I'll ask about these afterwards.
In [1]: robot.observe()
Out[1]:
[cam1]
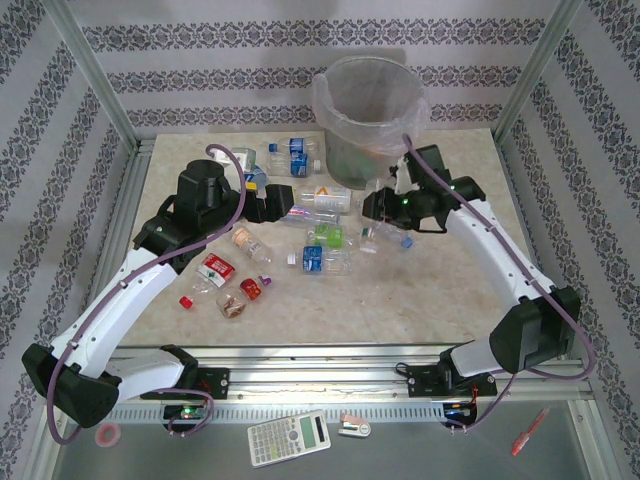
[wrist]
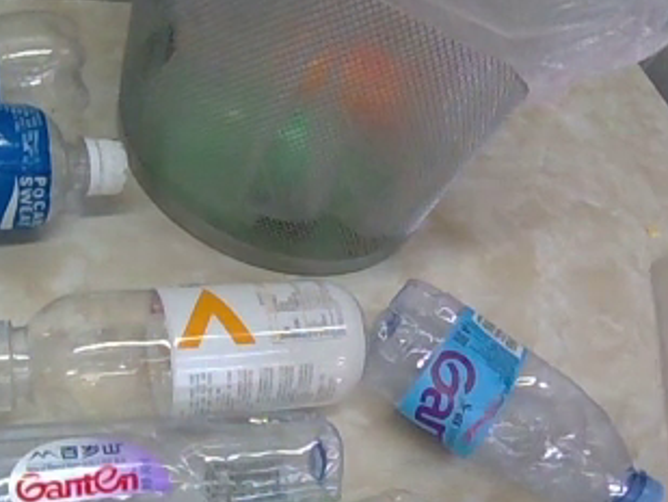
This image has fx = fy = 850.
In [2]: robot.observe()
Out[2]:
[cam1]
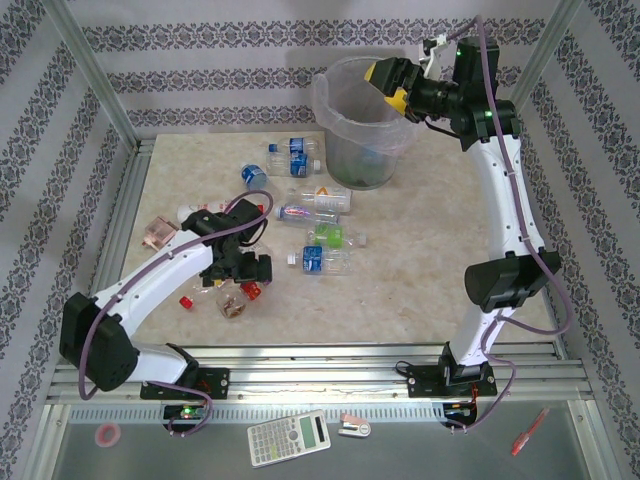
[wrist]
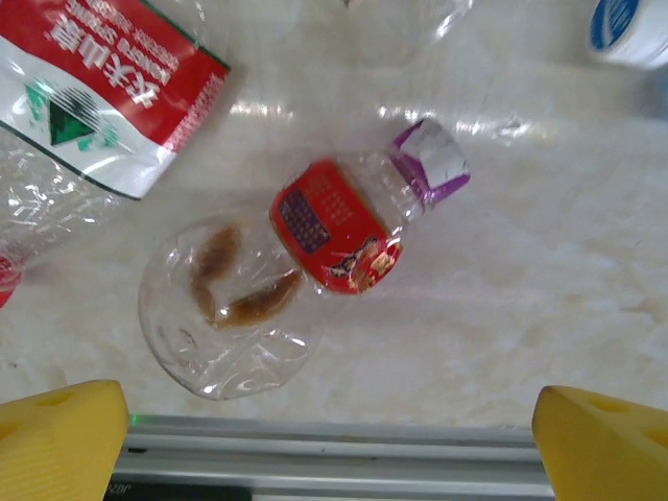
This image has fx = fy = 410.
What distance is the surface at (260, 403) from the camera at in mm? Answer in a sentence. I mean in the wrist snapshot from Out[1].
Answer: The depth at the surface at (260, 403) is 419 mm.
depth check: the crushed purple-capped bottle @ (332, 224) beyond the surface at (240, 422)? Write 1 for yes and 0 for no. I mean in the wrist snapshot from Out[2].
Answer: 0
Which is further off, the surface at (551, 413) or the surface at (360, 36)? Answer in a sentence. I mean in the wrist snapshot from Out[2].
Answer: Between the surface at (360, 36) and the surface at (551, 413), the one that lies farther from the camera is the surface at (360, 36).
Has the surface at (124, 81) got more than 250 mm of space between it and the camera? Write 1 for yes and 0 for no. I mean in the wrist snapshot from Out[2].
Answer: 0
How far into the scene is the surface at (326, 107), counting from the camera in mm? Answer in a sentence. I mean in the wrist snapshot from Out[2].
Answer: Looking through the camera, the surface at (326, 107) is about 183 mm away.
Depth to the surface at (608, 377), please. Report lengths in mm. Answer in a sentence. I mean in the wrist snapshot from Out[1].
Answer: The depth at the surface at (608, 377) is 571 mm.
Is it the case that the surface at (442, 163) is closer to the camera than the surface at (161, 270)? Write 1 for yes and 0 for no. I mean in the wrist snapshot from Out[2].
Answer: 1
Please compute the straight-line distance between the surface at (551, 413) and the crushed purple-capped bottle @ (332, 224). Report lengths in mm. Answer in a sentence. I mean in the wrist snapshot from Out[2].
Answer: The vector from the surface at (551, 413) to the crushed purple-capped bottle @ (332, 224) has a length of 88 mm.
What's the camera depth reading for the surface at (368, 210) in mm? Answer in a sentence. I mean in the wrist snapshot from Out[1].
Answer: The range from the camera to the surface at (368, 210) is 493 mm.
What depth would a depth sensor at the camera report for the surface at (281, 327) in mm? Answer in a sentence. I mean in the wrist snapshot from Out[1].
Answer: From where the picture was taken, the surface at (281, 327) is about 418 mm away.
